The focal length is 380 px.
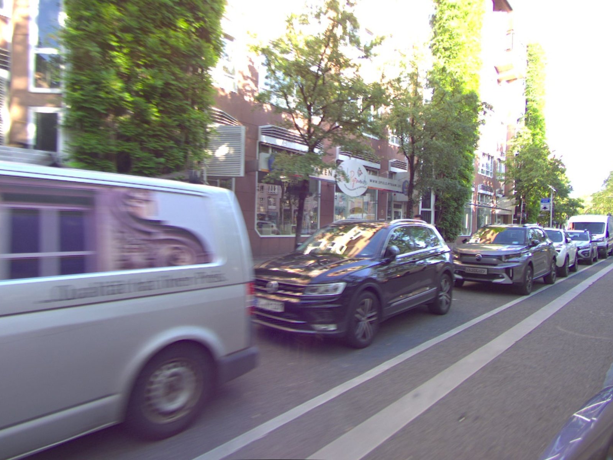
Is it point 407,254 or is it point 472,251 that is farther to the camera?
point 472,251

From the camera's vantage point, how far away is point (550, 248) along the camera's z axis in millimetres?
10717

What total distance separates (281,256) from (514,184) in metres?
38.7

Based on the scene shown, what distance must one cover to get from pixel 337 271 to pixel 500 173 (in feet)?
112

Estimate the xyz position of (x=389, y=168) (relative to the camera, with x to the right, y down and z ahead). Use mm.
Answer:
(4705, -3391, 22123)

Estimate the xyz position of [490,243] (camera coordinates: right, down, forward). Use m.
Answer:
(4.44, 0.30, 9.56)

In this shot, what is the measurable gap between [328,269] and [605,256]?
23.2 meters

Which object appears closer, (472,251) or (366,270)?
(366,270)

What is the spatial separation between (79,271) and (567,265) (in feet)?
47.5

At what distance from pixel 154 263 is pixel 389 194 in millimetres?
20629

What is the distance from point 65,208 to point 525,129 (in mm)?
38303

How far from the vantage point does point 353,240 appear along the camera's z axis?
693 centimetres

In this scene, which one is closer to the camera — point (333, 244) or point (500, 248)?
point (333, 244)

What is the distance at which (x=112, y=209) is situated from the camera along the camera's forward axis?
2502 mm

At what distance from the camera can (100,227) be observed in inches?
95.1

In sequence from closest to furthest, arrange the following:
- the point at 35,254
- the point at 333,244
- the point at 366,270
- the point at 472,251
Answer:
the point at 35,254 → the point at 366,270 → the point at 333,244 → the point at 472,251

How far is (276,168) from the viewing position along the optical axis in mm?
11553

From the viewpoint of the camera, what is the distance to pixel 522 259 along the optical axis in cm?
899

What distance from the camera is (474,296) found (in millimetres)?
8633

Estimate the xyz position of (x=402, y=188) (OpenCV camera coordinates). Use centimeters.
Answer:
(501, -209, 2038)

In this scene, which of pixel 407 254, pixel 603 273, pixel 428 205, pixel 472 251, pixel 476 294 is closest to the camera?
pixel 407 254

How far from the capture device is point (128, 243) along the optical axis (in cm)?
252

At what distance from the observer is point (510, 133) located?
126ft
